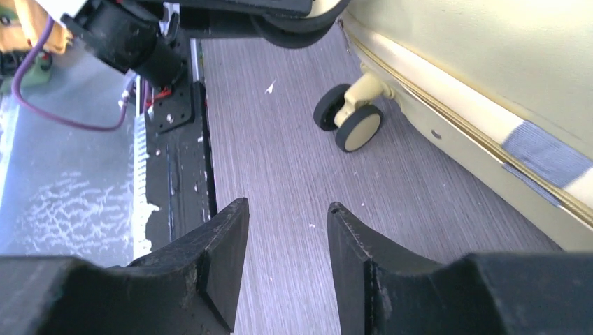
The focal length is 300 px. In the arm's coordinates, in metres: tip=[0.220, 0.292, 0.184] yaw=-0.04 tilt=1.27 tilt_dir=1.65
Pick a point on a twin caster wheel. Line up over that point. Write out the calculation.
Twin caster wheel: pixel (347, 113)
Spot straight below the gripper: (350, 249)
Error right in the picture: about 0.016 m
Error up in the picture: about 0.120 m
Picture right, in the arm's axes = (cos(yaw), sin(yaw)) = (cos(-0.04), sin(-0.04)) = (0.999, -0.040)
Picture up, in the arm's axes = (-sin(yaw), cos(yaw)) = (0.040, 0.999)
Move = error right * picture right + error up * picture up = 0.016 * (0.999, -0.040) + 0.120 * (0.040, 0.999) = (0.021, 0.119) m
Target = tip + move = (0.220, 0.292) + (0.021, 0.119) = (0.241, 0.411) m
Distance to move = sqrt(0.021^2 + 0.119^2) = 0.121 m
Lined up to begin with (within 0.02 m)? 0.121 >= 0.02, so no
